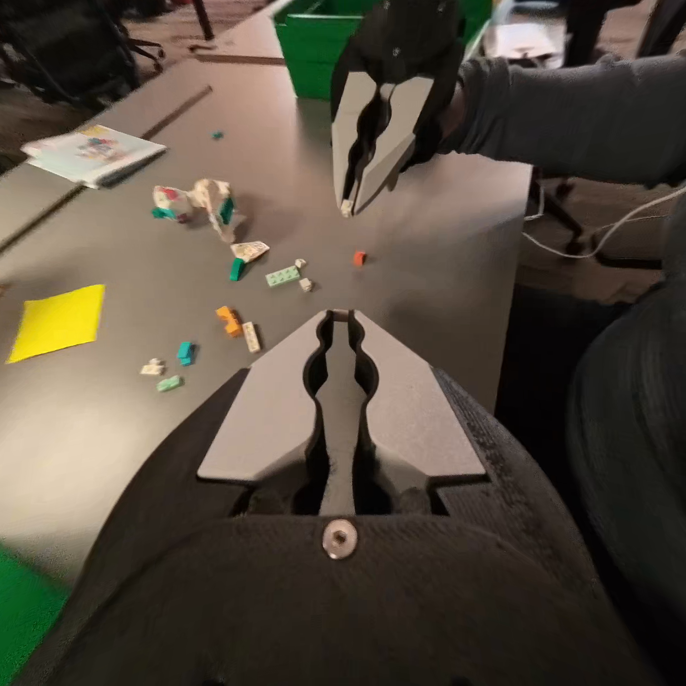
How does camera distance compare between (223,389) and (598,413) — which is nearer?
(223,389)

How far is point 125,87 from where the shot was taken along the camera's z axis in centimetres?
217.4

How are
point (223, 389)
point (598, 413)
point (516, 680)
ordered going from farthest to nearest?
point (598, 413)
point (223, 389)
point (516, 680)

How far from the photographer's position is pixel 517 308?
1.230 ft

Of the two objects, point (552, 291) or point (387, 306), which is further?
point (552, 291)

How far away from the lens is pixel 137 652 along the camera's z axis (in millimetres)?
39

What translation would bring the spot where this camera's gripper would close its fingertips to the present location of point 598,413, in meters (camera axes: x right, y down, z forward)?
(0.200, 0.070, 0.073)

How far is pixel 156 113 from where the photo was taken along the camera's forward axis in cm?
52.9

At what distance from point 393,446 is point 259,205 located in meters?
0.374

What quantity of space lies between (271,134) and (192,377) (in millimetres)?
412

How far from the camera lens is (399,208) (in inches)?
13.35

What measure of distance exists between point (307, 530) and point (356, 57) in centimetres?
29.7

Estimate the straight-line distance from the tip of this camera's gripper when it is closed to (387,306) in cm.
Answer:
12.7

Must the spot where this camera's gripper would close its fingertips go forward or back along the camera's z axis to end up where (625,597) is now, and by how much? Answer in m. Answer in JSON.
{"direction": "forward", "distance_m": 0.059}

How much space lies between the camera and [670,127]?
253 mm

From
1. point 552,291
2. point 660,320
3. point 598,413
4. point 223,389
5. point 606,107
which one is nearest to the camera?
point 223,389

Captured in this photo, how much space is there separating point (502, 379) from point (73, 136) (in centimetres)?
74.4

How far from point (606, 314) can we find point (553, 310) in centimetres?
5.5

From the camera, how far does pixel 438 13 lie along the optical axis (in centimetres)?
20.1

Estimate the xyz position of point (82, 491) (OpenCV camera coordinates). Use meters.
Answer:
(-0.191, 0.109, 0.211)

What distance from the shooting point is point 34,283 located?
327 mm

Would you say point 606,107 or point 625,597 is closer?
point 625,597

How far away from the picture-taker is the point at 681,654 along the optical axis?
18.4 centimetres

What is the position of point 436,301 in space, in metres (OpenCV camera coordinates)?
(0.087, -0.038, 0.268)

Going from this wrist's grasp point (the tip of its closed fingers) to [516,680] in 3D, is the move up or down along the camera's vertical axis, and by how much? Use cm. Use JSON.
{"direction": "down", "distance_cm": 5.8}

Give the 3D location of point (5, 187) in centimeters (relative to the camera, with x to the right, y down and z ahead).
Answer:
(-51.6, -23.8, 44.0)

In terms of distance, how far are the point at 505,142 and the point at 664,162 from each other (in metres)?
0.143
